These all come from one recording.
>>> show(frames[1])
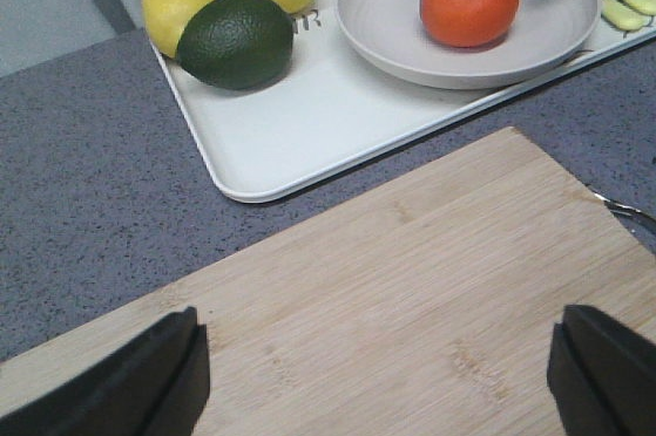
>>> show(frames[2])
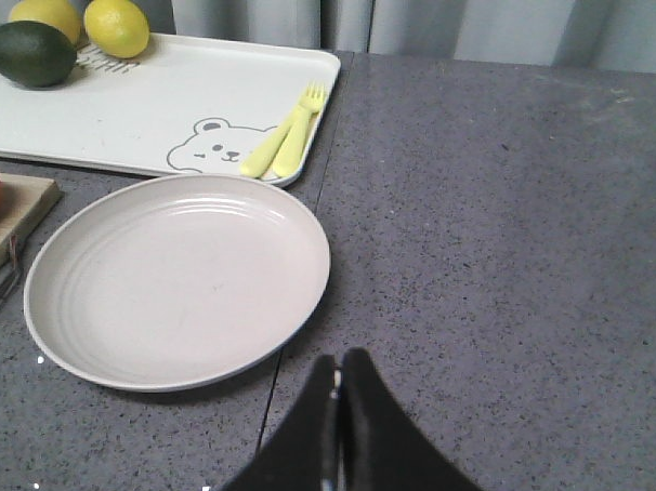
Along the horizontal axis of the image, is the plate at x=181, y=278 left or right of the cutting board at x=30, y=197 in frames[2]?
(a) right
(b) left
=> a
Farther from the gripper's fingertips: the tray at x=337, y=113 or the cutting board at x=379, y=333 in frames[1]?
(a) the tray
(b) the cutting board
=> a
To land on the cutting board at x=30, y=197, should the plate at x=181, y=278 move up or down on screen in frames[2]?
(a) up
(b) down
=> a
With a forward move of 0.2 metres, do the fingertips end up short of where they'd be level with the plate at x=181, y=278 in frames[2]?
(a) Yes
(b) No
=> a
